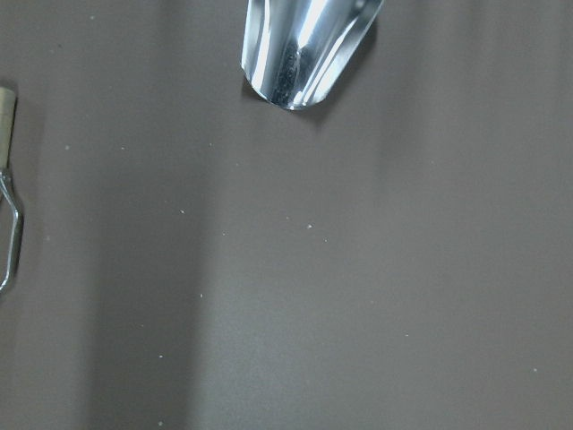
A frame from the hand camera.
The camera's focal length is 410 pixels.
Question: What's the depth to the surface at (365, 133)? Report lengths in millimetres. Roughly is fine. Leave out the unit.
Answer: 336

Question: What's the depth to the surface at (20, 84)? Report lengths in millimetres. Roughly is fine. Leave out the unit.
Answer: 326

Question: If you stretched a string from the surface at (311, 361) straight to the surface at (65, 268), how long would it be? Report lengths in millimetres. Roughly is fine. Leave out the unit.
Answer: 213

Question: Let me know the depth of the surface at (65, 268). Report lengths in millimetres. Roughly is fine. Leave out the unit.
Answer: 334

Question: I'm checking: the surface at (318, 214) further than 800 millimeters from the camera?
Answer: No.

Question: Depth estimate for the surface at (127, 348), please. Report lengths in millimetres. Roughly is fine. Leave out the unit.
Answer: 338

